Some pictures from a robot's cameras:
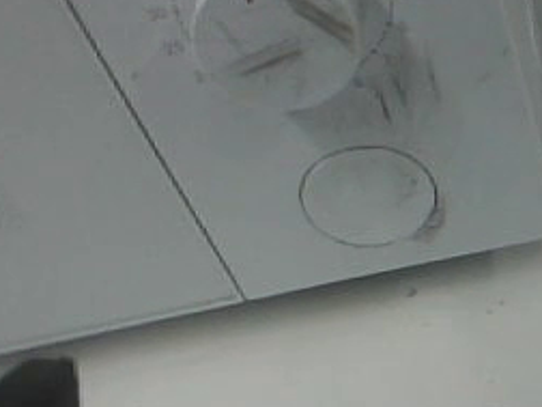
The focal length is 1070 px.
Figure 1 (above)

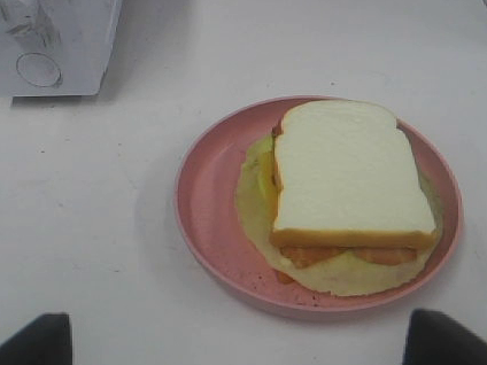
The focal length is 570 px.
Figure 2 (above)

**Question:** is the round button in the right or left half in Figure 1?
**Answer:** right

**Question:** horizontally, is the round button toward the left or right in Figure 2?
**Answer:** left

